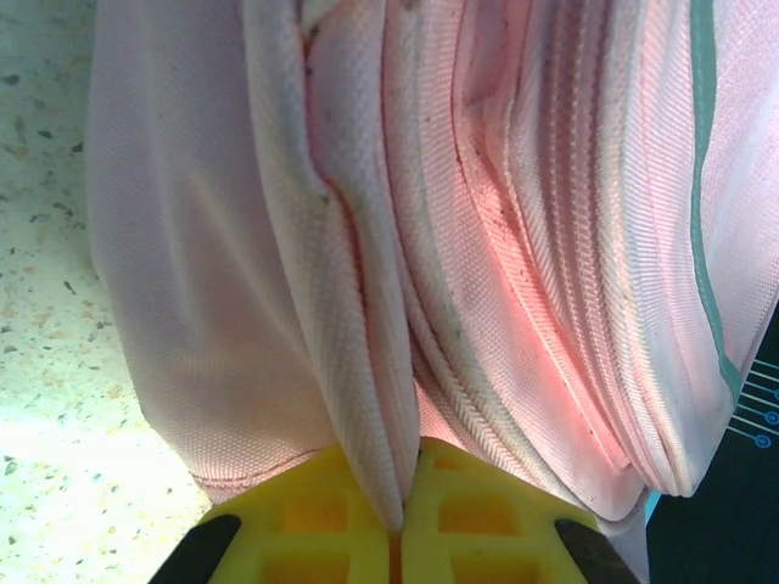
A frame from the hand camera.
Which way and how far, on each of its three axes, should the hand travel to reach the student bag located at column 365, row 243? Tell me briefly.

Estimate: 0.4 cm left, 4.9 cm up and 0.7 cm back.

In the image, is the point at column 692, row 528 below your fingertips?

Yes.

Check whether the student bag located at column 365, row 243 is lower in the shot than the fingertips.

No.

